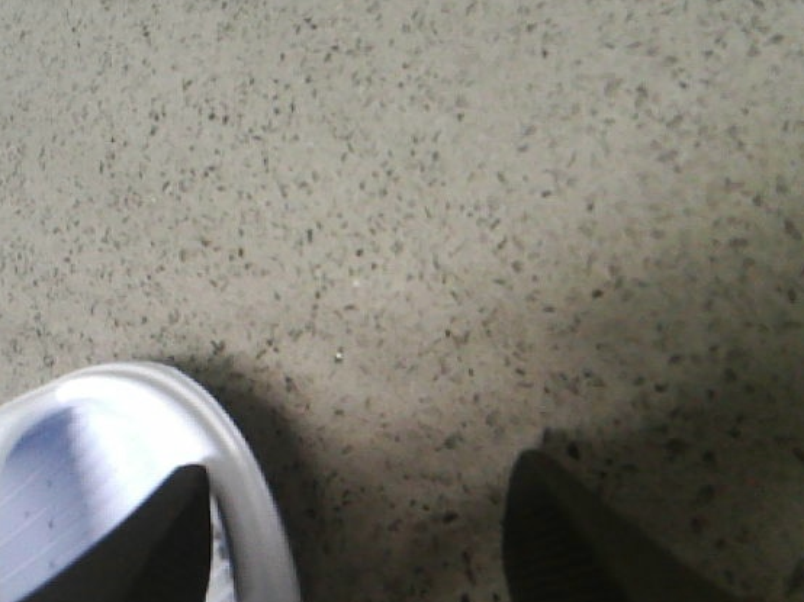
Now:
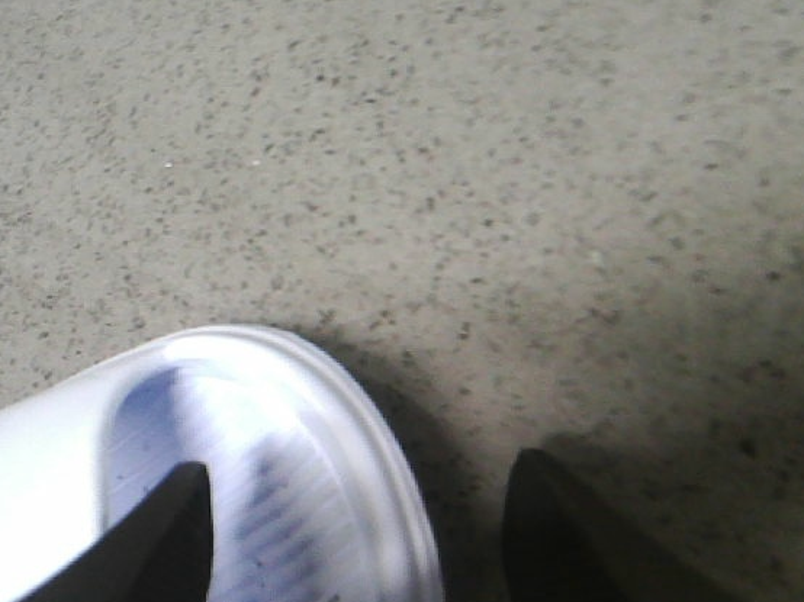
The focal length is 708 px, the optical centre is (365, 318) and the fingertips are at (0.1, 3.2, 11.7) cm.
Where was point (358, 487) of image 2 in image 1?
[227, 512]
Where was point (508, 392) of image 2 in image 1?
[376, 411]
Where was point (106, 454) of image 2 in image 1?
out of view
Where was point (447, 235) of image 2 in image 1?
[324, 265]
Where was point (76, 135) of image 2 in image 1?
out of view
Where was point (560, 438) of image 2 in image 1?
[420, 452]
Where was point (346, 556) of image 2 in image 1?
[218, 576]
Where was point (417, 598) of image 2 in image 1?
out of view
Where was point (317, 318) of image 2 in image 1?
[210, 349]
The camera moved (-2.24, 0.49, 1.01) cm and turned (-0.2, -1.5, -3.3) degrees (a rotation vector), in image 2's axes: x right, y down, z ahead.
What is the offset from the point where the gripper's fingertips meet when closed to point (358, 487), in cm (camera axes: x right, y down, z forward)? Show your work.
Same point in image 1: (227, 512)
Lens distortion: small
With the camera's turn undone = (227, 512) rotated by (0.2, 1.5, 3.3) degrees = (235, 501)
Parallax in x = 235 − 358 = -123 px
Pixels from centre = 235 − 365 = -130 px
Depth = (focal length × move right − pixels from centre × move ahead) ÷ parallax = (708 × (-2.24) − (-130) × 1.01) ÷ (-123) = (-1585.92 − (-131.3)) ÷ (-123) = -1454.62 ÷ (-123) = 11.8 cm
Right of the camera = (x − centre x) × depth ÷ focal length = (358 − 365) × 11.8 ÷ 708 = -0.1 cm
Down from the camera = (y − centre y) × depth ÷ focal length = (487 − 318) × 11.8 ÷ 708 = 2.8 cm
Offset = (right, down, depth) − fingertips = (-0.1, 2.8, 11.8) − (0.1, 3.2, 11.7) = (-0.2, -0.4, 0.1) cm
Between the fingers? yes
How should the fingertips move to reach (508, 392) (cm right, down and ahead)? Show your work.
Same point in image 1: (376, 411)
Lens distortion: small
With the camera's turn undone = (376, 411) rotated by (0.2, 1.5, 3.3) degrees = (389, 410)
Parallax in x = 389 − 508 = -119 px
Pixels from centre = 389 − 365 = 24 px
Depth = (focal length × move right − pixels from centre × move ahead) ÷ parallax = (708 × (-2.24) − 24 × 1.01) ÷ (-119) = (-1585.92 − 24.24) ÷ (-119) = -1610.16 ÷ (-119) = 13.5 cm
Right of the camera = (x − centre x) × depth ÷ focal length = (508 − 365) × 13.5 ÷ 708 = 2.7 cm
Down from the camera = (y − centre y) × depth ÷ focal length = (392 − 318) × 13.5 ÷ 708 = 1.4 cm
Offset = (right, down, depth) − fingertips = (2.7, 1.4, 13.5) − (0.1, 3.2, 11.7) = (2.6, -1.8, 1.8) cm
Between the fingers? no
